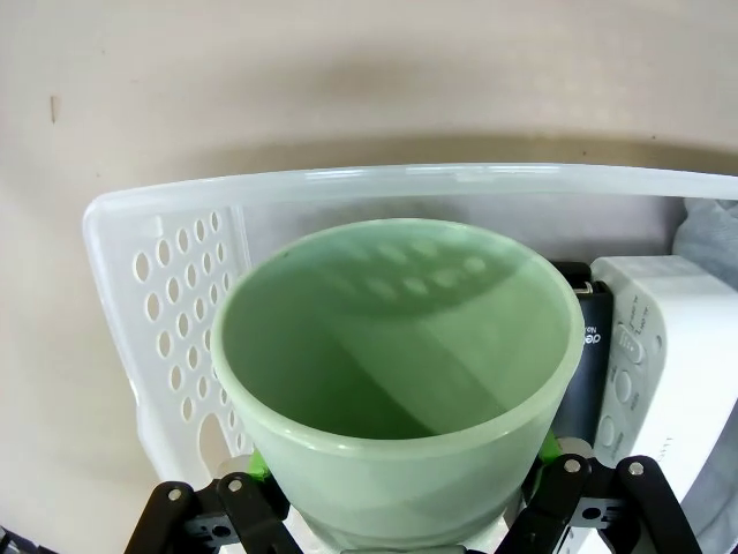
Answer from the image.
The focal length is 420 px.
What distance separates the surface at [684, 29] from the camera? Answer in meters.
0.123 metres.
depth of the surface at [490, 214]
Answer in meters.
0.160 metres.
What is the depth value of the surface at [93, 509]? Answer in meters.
0.249 metres.
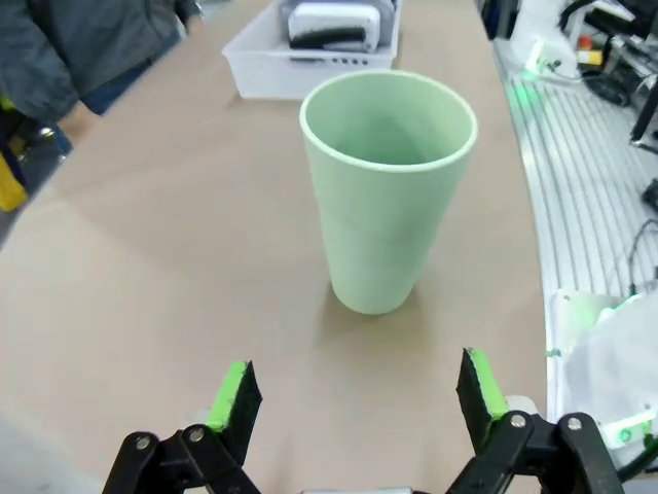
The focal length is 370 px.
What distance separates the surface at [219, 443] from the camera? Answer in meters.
0.091 metres.
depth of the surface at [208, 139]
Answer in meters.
0.412 metres.
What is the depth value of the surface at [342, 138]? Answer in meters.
0.219 metres.
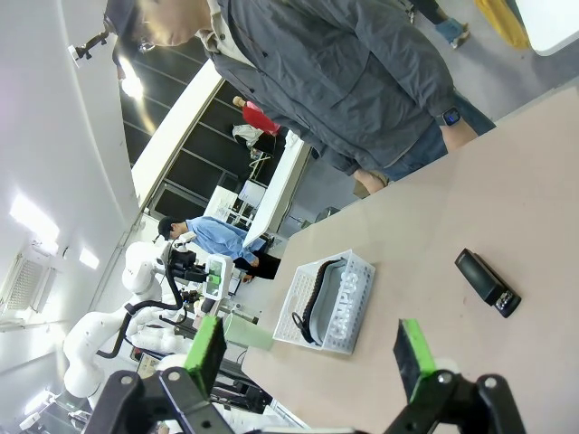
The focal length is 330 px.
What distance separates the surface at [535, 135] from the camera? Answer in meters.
0.382 metres.
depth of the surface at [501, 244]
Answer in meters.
0.404 metres.
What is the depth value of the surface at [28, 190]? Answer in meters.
2.265 metres.
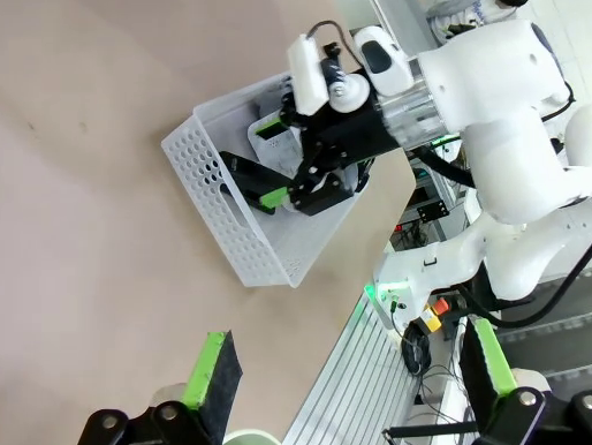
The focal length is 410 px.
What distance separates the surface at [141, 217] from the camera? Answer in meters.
0.397 metres.
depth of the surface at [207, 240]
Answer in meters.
0.461 metres.
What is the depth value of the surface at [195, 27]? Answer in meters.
0.533 metres.
